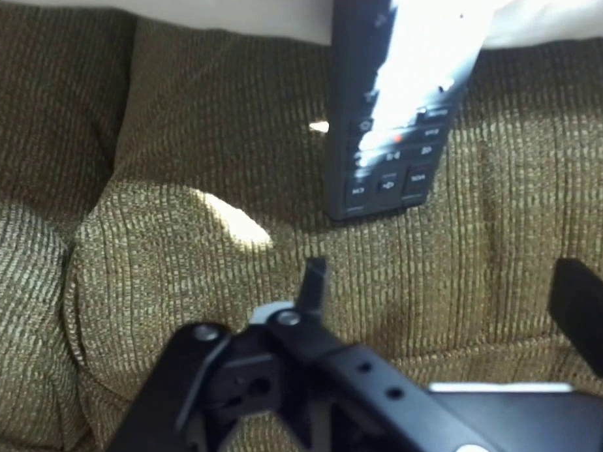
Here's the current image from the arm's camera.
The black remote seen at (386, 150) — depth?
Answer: ~17 cm
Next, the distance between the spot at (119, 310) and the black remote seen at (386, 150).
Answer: ~15 cm
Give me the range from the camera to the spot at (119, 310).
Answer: ~24 cm
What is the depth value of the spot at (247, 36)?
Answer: ~24 cm
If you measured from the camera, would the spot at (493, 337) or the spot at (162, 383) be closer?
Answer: the spot at (162, 383)
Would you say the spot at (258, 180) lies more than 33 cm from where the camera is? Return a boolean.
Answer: false
